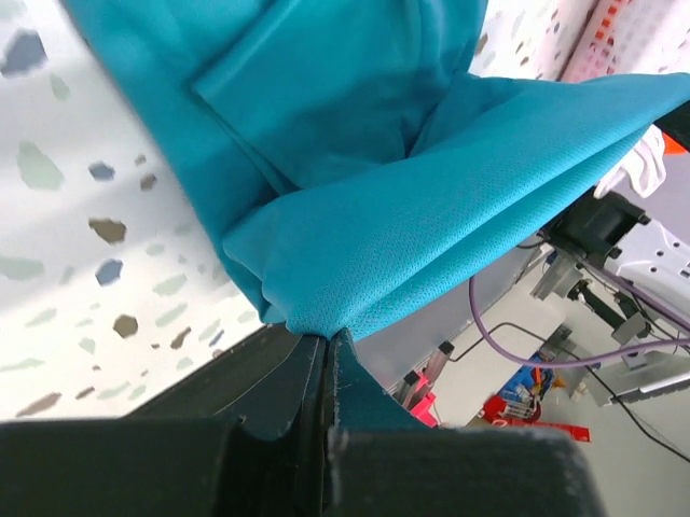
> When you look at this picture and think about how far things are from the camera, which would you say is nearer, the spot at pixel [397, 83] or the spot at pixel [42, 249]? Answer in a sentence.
Comparing the spot at pixel [397, 83] and the spot at pixel [42, 249], the smaller distance from the camera belongs to the spot at pixel [42, 249].
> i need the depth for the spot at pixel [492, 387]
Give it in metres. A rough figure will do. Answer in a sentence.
The estimated depth of the spot at pixel [492, 387] from the camera is 2.58 m.
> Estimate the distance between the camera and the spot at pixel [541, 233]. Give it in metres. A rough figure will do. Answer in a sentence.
The spot at pixel [541, 233] sits 0.54 m from the camera.
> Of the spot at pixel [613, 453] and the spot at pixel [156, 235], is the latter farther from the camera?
no
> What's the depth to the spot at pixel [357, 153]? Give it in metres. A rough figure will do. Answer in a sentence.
Seen from the camera, the spot at pixel [357, 153] lies at a depth of 0.25 m.
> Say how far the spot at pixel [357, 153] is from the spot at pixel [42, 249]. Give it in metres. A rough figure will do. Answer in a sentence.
Measured in 3D, the distance from the spot at pixel [357, 153] to the spot at pixel [42, 249] is 0.16 m.
